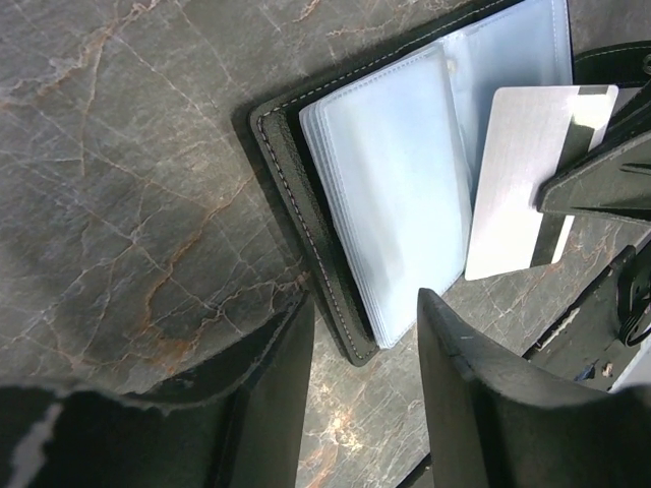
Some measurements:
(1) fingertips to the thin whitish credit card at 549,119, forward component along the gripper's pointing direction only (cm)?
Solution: 6.6 cm in the pointing direction.
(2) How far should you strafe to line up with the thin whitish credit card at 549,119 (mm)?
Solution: That's 73 mm right.
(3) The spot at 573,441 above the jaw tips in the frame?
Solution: No.
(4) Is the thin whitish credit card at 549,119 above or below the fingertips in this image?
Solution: The thin whitish credit card at 549,119 appears above the fingertips in the image.
